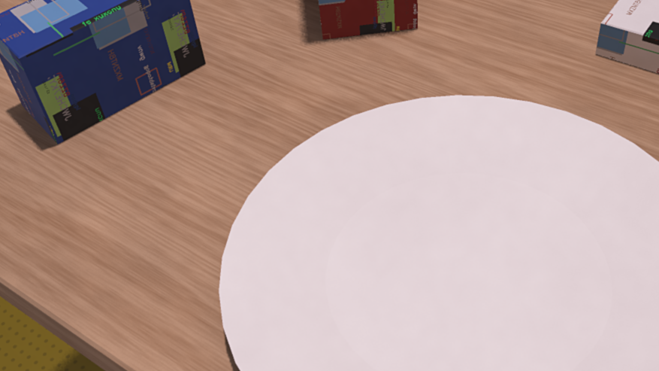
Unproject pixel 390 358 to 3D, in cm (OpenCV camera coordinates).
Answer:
(3.1, 8.8, 41.5)

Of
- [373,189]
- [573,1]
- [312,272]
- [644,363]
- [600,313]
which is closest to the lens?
[644,363]

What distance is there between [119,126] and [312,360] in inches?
9.71

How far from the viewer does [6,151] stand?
55.9 cm

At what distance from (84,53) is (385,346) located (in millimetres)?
280

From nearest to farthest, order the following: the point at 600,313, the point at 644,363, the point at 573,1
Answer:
the point at 644,363 → the point at 600,313 → the point at 573,1

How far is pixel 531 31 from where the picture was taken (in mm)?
600

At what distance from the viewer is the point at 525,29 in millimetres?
602

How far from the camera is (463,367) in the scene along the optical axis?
407mm

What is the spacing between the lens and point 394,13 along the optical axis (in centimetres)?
60.2

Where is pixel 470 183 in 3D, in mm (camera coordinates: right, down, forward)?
(86, -1, 494)

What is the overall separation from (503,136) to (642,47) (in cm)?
12.6

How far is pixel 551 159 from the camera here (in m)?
0.49

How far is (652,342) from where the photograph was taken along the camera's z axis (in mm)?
400

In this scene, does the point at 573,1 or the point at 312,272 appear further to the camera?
the point at 573,1

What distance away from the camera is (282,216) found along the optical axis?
476mm

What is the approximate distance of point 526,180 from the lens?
490 mm

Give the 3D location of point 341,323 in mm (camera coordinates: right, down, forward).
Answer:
(6, 74, 432)

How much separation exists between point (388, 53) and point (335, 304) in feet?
0.75

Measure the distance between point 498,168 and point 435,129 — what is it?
4.8 cm

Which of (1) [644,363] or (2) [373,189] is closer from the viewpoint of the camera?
(1) [644,363]

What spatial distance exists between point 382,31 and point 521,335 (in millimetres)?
282
